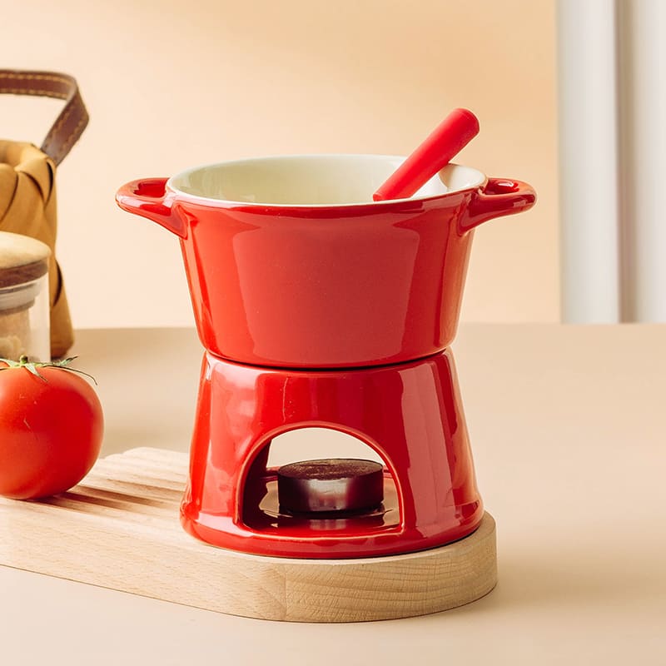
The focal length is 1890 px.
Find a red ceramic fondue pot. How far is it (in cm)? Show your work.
Pixel: (323, 255)
Edge pixels: (120, 205), (526, 208)
Size in pixels = sqrt((526 - 120)^2 + (208 - 205)^2) = 406 px
Actual size ≈ 14.6 cm
Depth = focal length * actual size / size in pixels = 1890 * 14.6 / 406 = 68.0 cm
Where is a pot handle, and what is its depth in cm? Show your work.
Pixel: (498, 201)
Edge pixels: (460, 221), (531, 186)
Size in pixels = sqrt((531 - 460)^2 + (221 - 186)^2) = 79 px
Actual size ≈ 2.9 cm
Depth = focal length * actual size / size in pixels = 1890 * 2.9 / 79 = 69.4 cm
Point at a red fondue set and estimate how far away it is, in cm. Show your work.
Pixel: (327, 348)
Edge pixels: (310, 158), (344, 558)
Size in pixels = sqrt((344 - 310)^2 + (558 - 158)^2) = 401 px
Actual size ≈ 14.6 cm
Depth = focal length * actual size / size in pixels = 1890 * 14.6 / 401 = 68.8 cm
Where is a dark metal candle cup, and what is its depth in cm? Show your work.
Pixel: (330, 486)
Edge pixels: (277, 489), (383, 484)
Size in pixels = sqrt((383 - 277)^2 + (489 - 484)^2) = 106 px
Actual size ≈ 4.0 cm
Depth = focal length * actual size / size in pixels = 1890 * 4.0 / 106 = 71.3 cm
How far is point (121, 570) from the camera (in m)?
0.71
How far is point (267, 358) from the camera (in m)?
0.69
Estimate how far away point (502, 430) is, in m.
0.92
